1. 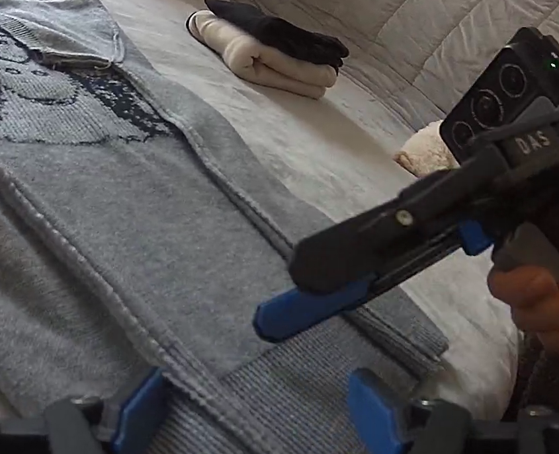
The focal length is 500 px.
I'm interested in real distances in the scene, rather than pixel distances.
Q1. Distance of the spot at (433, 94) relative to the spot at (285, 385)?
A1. About 872 millimetres

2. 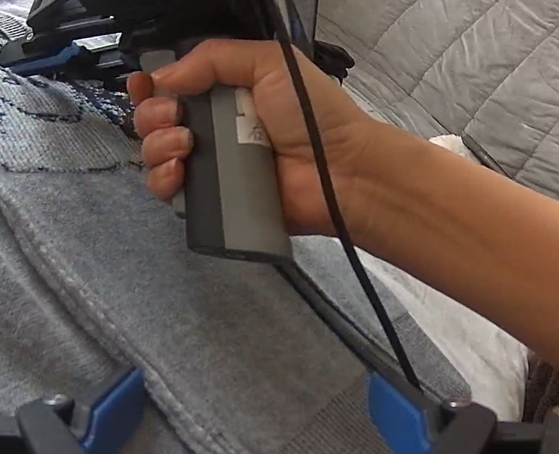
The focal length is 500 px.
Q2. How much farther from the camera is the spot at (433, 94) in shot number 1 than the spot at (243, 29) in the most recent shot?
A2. 738 millimetres

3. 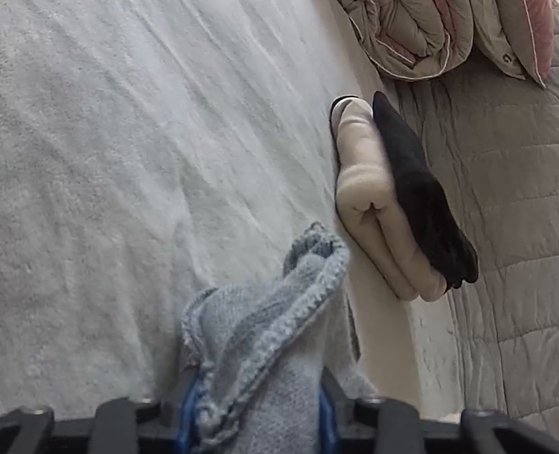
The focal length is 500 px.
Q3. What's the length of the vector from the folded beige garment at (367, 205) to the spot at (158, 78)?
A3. About 252 millimetres

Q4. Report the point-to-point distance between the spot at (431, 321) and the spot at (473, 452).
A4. About 588 millimetres

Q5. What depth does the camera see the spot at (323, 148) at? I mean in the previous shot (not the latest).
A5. About 197 millimetres

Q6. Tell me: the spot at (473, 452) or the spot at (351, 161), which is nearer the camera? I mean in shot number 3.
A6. The spot at (473, 452)

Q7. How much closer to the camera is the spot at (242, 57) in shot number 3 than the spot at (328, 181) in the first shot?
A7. 127 millimetres

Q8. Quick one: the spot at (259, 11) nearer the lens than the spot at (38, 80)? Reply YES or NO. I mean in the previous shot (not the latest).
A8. YES

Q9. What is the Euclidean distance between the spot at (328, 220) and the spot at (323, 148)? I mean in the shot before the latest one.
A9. About 31 millimetres

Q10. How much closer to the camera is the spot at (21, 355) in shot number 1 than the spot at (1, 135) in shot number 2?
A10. 71 millimetres

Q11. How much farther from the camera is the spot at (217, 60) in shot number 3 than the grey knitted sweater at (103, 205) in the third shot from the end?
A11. 61 millimetres

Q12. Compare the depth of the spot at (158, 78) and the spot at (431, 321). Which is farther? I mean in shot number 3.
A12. The spot at (431, 321)

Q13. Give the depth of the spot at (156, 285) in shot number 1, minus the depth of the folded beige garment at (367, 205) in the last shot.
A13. -221 millimetres

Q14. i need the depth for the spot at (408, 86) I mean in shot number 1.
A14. About 966 millimetres

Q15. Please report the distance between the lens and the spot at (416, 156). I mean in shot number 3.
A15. About 413 millimetres

